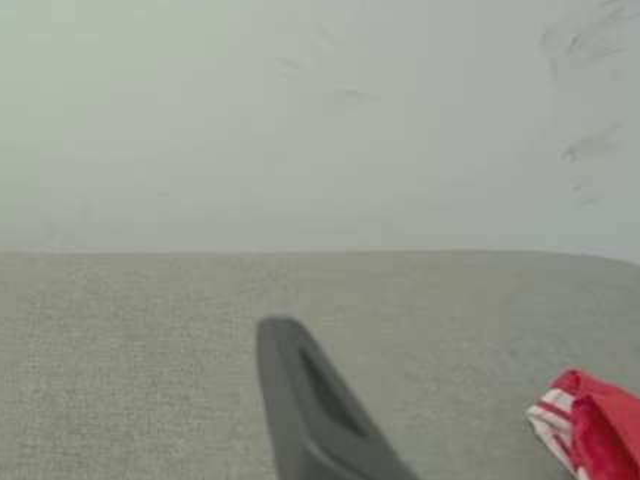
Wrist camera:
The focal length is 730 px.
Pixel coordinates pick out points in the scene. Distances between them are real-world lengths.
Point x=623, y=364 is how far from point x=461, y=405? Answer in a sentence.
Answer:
The straight-line distance between point x=461, y=405 and point x=623, y=364 is 4.2in.
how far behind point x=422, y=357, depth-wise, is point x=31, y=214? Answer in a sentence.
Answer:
The depth of point x=31, y=214 exceeds that of point x=422, y=357 by 9.2in.
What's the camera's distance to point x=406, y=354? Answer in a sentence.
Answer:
The camera sees point x=406, y=354 at a depth of 16.2in.
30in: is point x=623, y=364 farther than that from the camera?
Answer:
no
